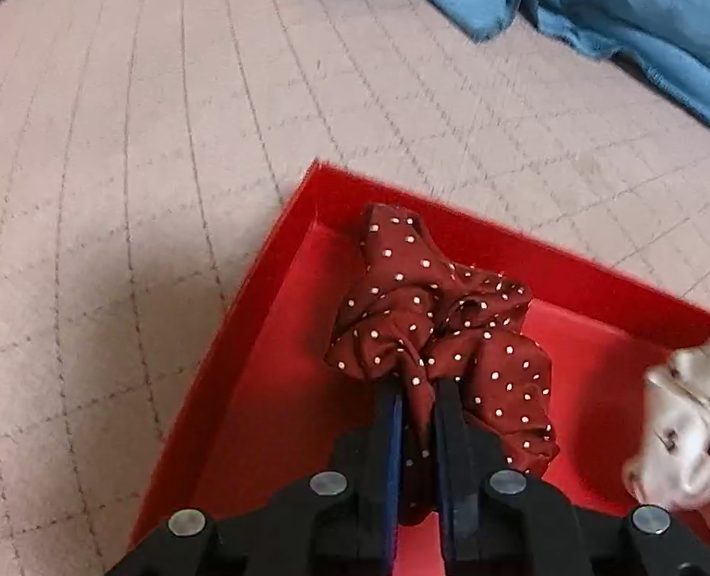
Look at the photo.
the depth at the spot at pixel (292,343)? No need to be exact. 16 centimeters
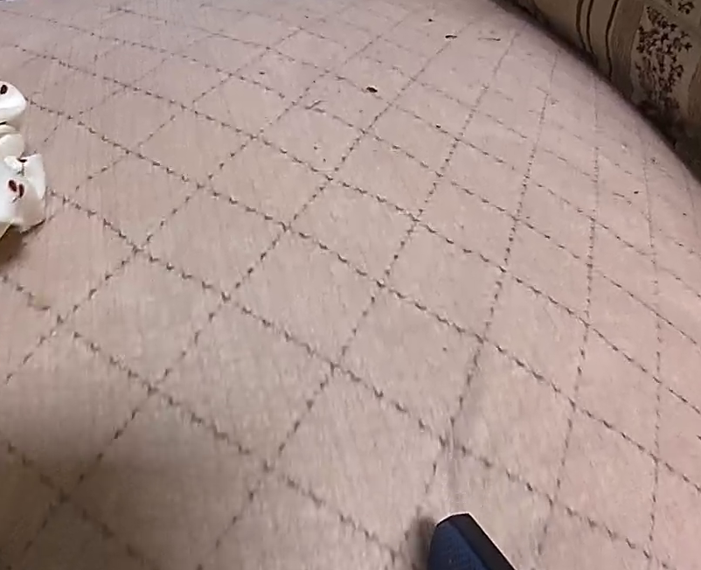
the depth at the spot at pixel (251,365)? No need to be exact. 13 centimeters
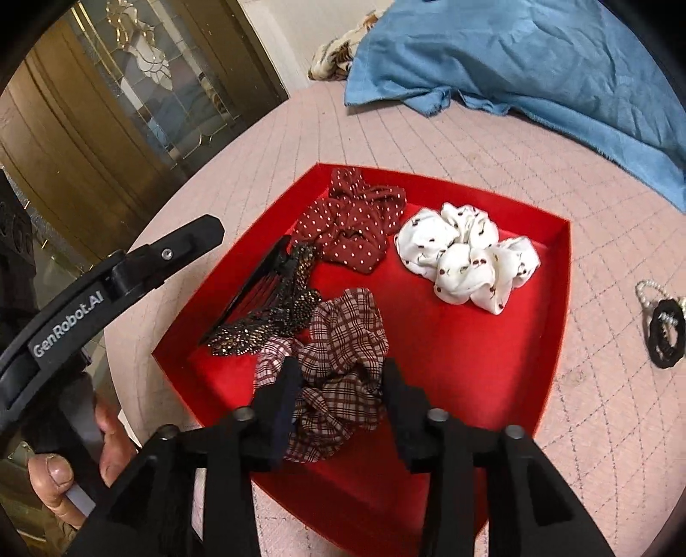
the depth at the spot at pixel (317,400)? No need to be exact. 12 centimeters
